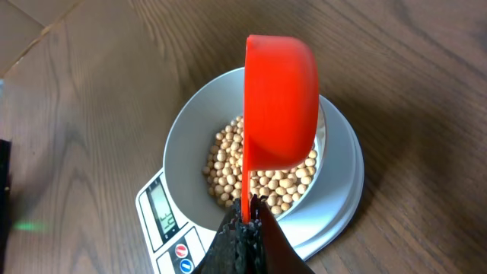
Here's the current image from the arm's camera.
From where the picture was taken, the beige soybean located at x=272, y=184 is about 17.5 cm away.
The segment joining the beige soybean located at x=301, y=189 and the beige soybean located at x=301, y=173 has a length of 1.1 cm.
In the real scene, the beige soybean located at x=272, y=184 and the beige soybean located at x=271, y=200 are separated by 1.1 cm, point to point.
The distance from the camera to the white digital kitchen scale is 22.7 cm.
